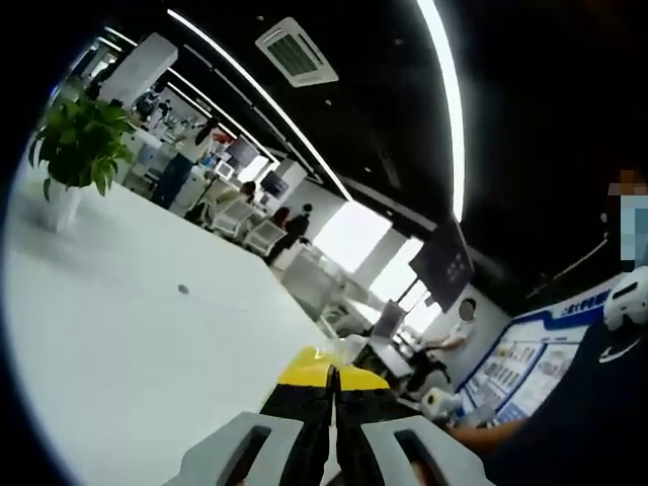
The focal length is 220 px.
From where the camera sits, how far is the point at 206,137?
72.43 inches

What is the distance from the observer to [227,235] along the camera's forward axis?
107.04 inches

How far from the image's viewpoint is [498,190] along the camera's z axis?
1.836 metres

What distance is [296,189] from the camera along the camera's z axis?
21.087ft

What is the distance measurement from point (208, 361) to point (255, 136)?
7008 mm

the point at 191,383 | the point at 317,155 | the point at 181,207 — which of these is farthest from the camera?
the point at 317,155

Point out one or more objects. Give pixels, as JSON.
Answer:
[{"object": "potted plant", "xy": [79, 152]}]

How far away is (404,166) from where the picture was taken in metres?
2.961

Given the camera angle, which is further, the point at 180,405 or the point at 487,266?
the point at 487,266

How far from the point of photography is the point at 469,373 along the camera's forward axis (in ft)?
10.110

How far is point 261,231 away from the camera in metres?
2.949

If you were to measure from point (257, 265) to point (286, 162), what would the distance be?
5.560m

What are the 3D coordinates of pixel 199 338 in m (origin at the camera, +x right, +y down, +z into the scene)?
(-0.317, 0.177, 0.405)

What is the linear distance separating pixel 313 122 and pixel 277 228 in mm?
2089

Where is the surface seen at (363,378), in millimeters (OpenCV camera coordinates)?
(14, 55, 91)

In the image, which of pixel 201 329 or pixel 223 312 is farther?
pixel 223 312

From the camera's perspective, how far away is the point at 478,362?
305.3 cm

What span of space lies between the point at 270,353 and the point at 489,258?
389.1 cm
